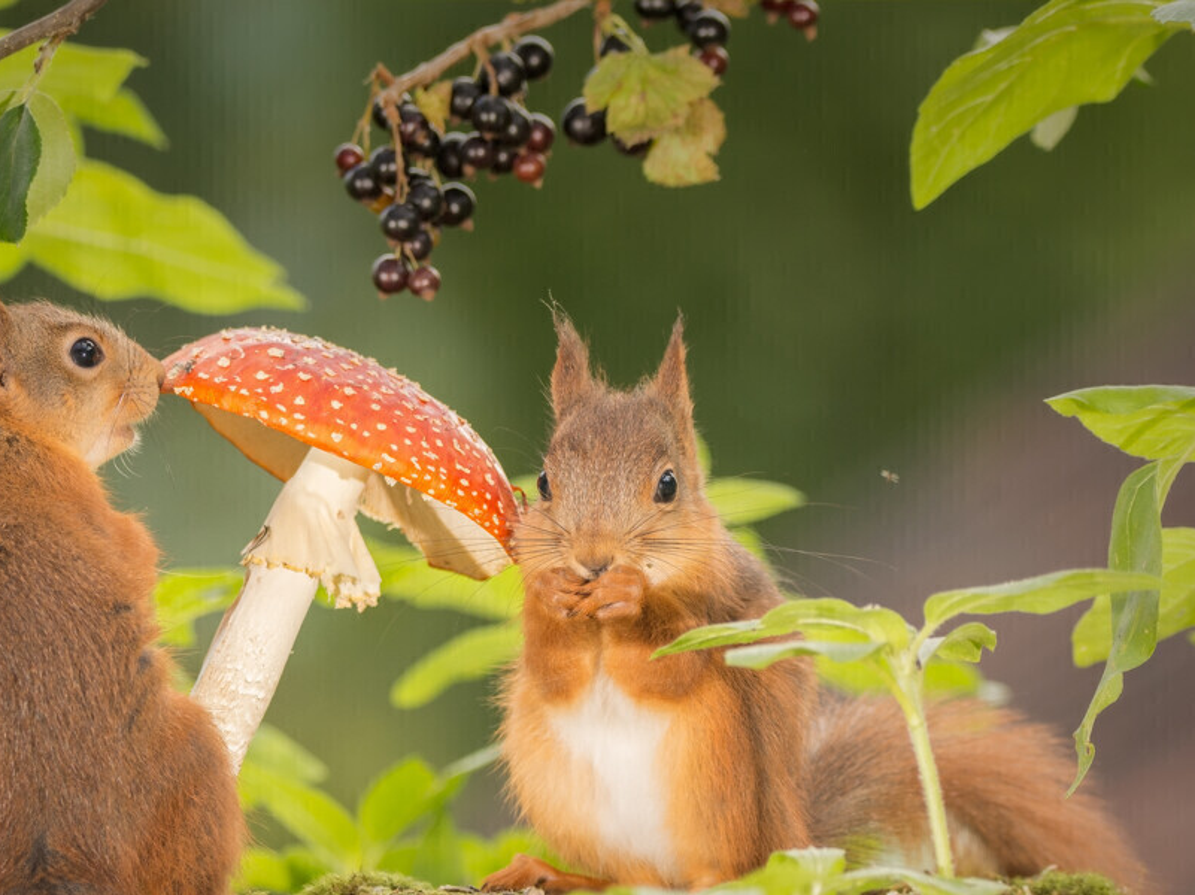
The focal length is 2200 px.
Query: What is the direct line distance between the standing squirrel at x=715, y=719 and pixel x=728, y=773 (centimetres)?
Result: Roughly 1.8 centimeters
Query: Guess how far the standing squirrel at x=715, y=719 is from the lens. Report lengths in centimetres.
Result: Roughly 72.3 centimeters
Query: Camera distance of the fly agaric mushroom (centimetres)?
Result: Roughly 73.0 centimeters
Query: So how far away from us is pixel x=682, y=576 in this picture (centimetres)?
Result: Roughly 74.1 centimeters
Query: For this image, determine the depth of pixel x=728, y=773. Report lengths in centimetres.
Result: Roughly 72.0 centimeters
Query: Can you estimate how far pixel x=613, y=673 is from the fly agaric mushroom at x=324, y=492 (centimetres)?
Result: Roughly 11.4 centimeters
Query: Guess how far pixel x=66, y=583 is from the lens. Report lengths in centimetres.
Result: Roughly 67.3 centimeters
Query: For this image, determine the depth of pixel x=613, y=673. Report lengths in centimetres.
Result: Roughly 73.8 centimeters
